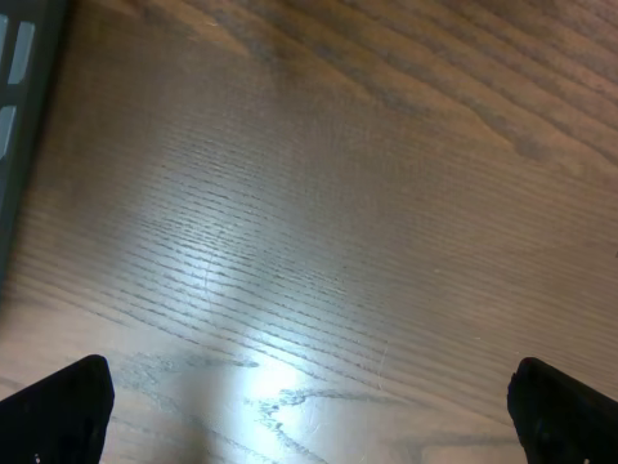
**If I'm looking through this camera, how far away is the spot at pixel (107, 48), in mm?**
224

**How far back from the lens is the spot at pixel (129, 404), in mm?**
288

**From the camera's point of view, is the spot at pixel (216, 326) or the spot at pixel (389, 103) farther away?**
spot at pixel (216, 326)

